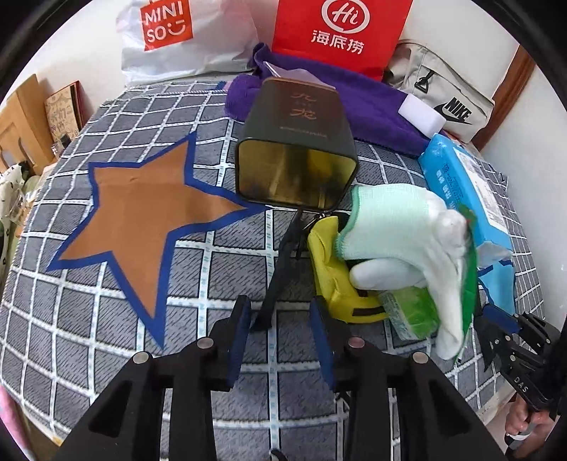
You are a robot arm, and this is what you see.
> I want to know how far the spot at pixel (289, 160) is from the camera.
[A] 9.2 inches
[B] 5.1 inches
[B]
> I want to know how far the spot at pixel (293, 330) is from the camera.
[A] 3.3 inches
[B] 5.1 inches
[B]
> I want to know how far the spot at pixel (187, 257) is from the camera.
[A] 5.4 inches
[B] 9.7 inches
[A]
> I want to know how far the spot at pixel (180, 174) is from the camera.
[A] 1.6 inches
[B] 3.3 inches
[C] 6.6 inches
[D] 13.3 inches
[C]
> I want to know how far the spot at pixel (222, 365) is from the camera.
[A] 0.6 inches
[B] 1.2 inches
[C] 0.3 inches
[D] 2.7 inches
[D]
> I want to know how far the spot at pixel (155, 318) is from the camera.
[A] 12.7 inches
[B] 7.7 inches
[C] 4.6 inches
[C]
